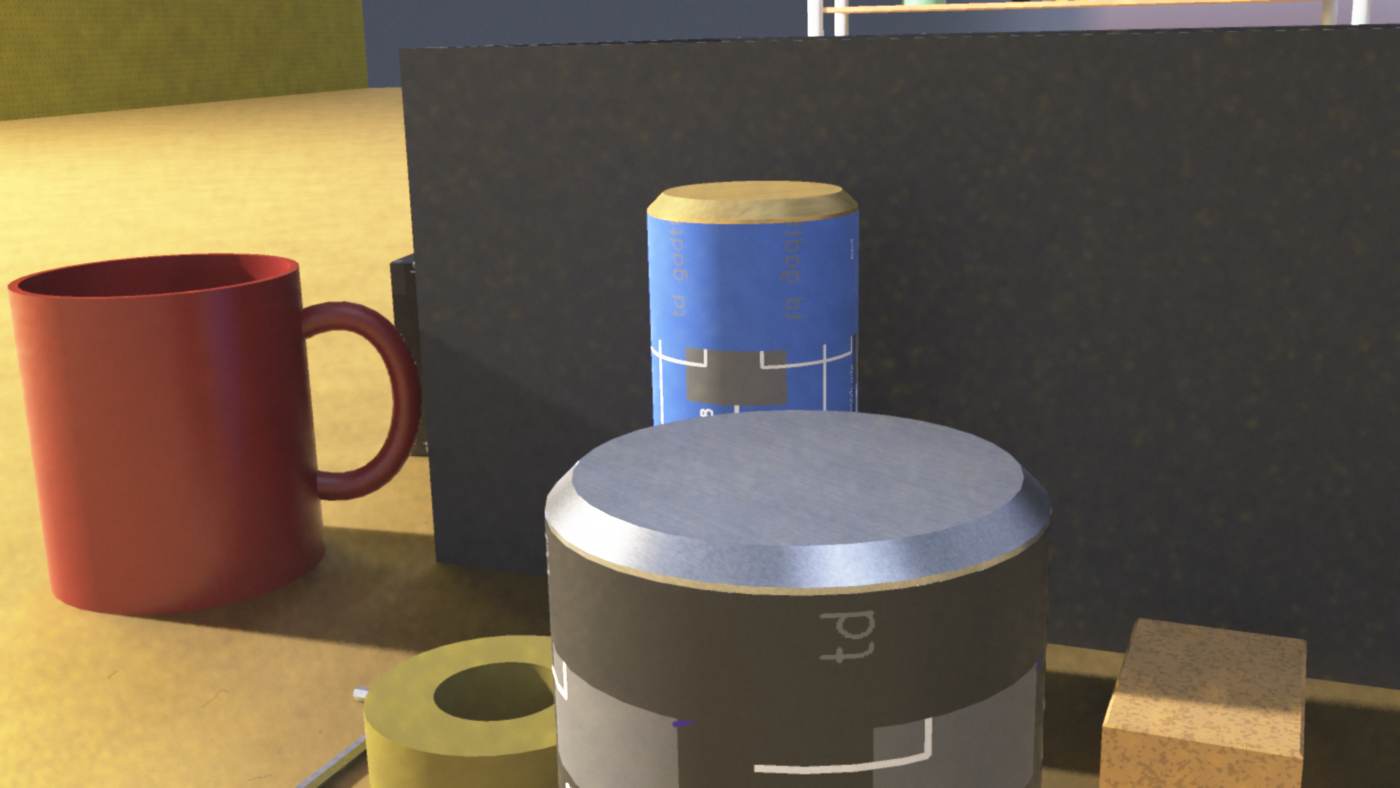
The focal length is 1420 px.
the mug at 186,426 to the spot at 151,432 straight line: 0.4 inches
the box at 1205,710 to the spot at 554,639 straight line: 7.1 inches
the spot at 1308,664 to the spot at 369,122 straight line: 115.1 inches
